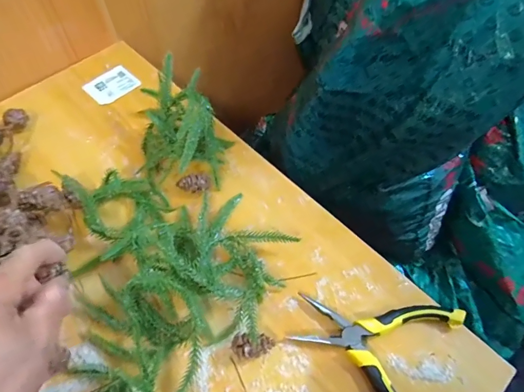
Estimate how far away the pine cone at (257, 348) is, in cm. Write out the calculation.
Edge pixels: (231, 343), (274, 345)
Real size ≈ 3.7 cm
Size in the image = √((274 − 231)² + (345 − 343)²) = 43 px
Focal length ≈ 380 px
Depth = focal length × real size / size in the image = 380 × 3.7 / 43 = 32.7 cm
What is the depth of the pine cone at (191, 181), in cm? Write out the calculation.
Edge pixels: (175, 184), (211, 181)
Real size ≈ 3.7 cm
Size in the image = √((211 − 175)² + (184 − 181)²) = 36 px
Depth = focal length × real size / size in the image = 380 × 3.7 / 36 = 39.1 cm
